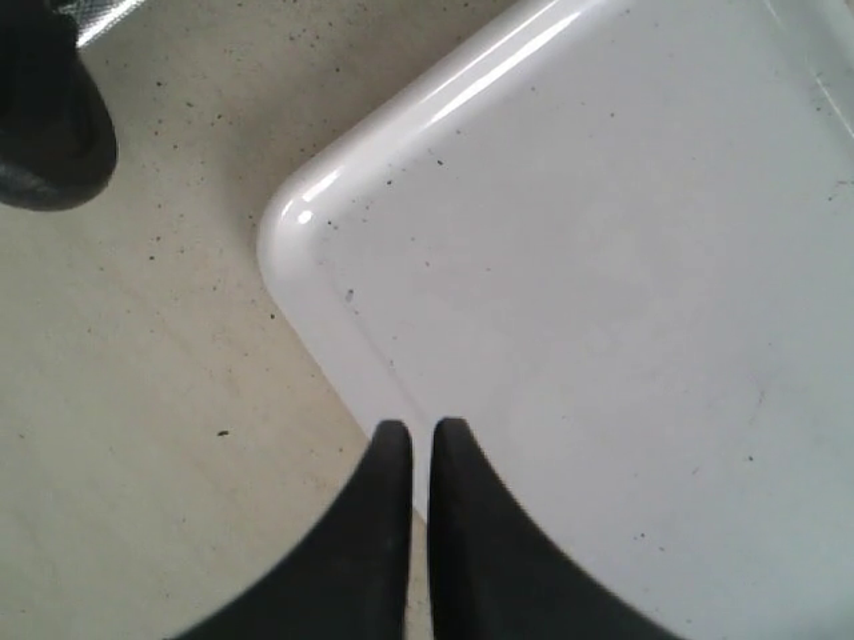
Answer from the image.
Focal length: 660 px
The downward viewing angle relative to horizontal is 75 degrees.
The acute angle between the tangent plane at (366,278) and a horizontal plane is 1 degree.
